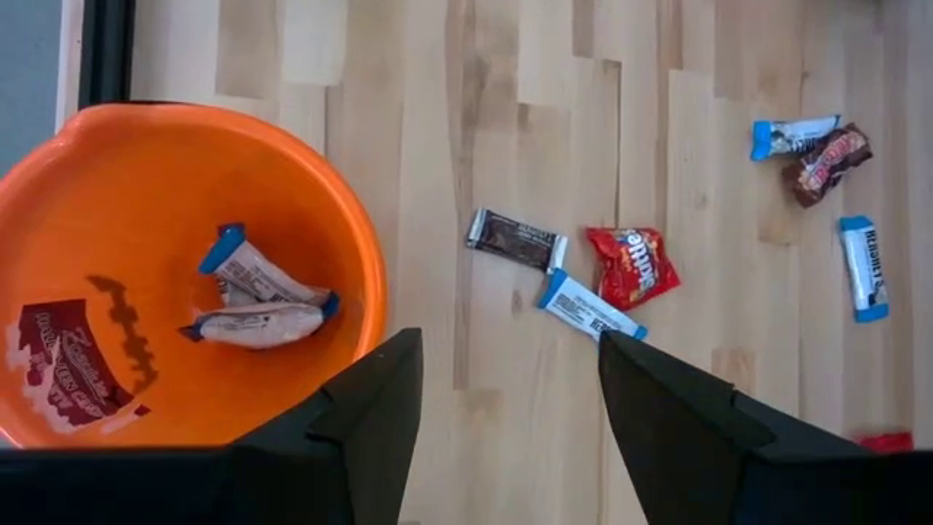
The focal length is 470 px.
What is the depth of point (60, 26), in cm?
30.3
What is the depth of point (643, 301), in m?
0.38
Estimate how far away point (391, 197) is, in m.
0.35
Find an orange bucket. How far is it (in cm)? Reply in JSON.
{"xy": [156, 172], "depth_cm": 23.1}
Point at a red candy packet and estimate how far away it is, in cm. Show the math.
Position in the image: (639, 274)
Edges: (627, 229), (642, 302)
Size in the image = sqrt((642 - 627)^2 + (302 - 229)^2) = 75 px
Physical size: about 5.9 cm
Depth = focal length * physical size / size in the image = 470 * 5.9 / 75 = 37.0 cm
